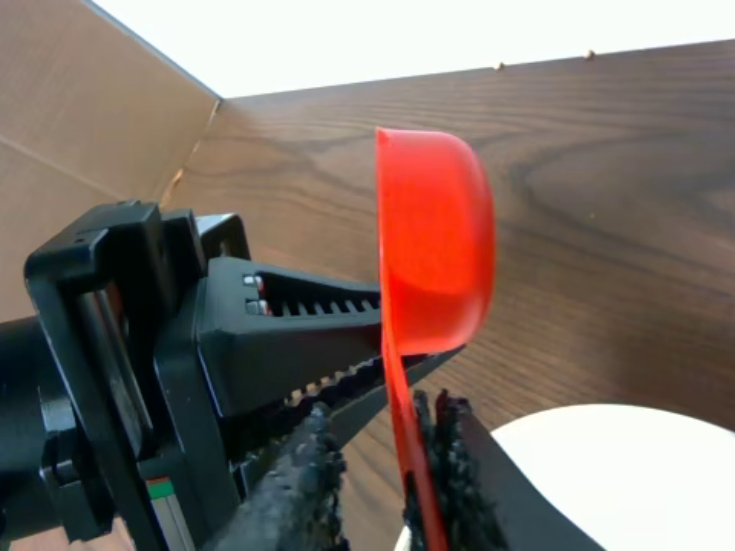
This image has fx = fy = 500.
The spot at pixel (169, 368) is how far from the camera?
It's 103 mm away.
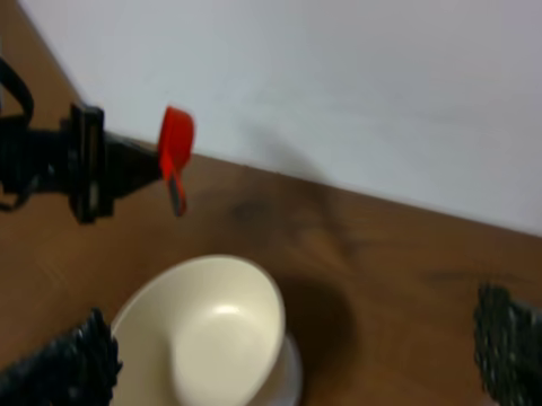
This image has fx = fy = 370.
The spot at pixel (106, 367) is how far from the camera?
It's 95 mm away.
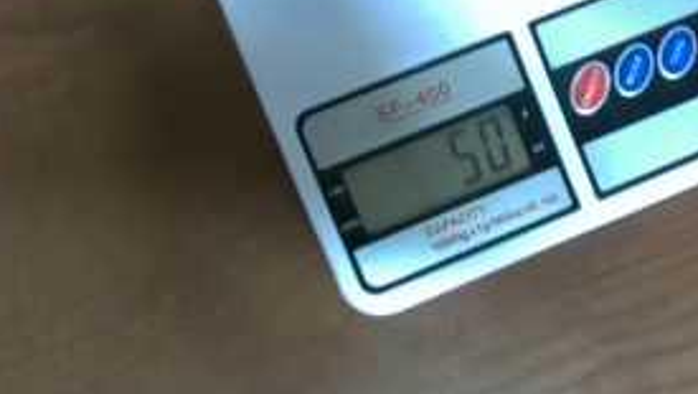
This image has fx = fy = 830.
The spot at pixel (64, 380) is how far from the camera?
It's 246 mm away.
